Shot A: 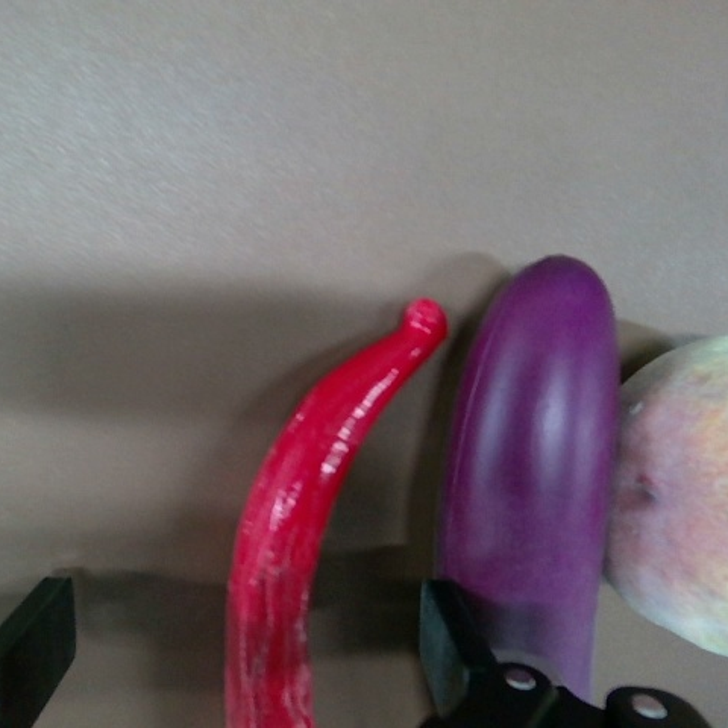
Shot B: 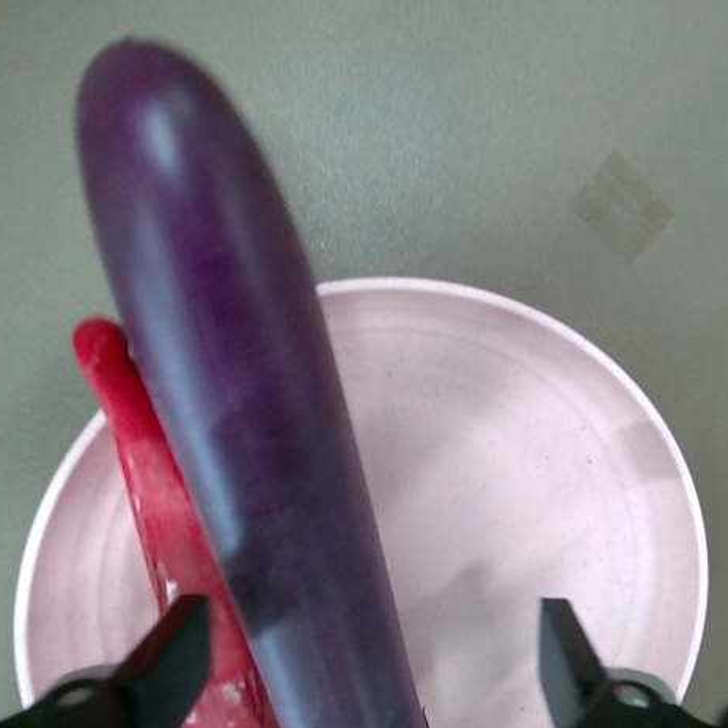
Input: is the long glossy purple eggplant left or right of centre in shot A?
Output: Right.
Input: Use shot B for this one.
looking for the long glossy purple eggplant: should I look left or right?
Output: Left.
